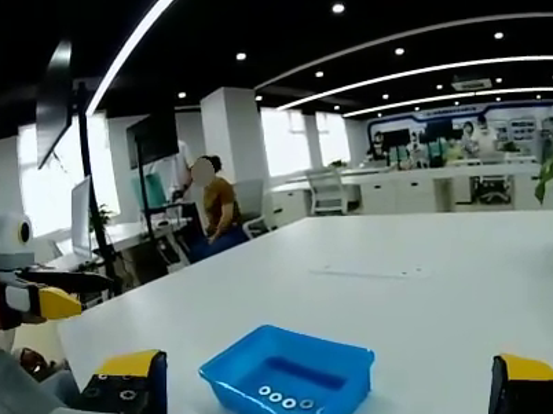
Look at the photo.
The spot at pixel (351,149) is less than 10 feet from camera, true? Answer yes or no.
=> No.
Say the depth of the spot at pixel (118,176).
=> It's roughly 13.6 feet from the lens.
For this image, determine the depth of the spot at pixel (264,101).
=> I'd say 17.1 feet.
Check if the spot at pixel (493,190) is closer to camera than the spot at pixel (205,226). Answer yes or no.
=> No.
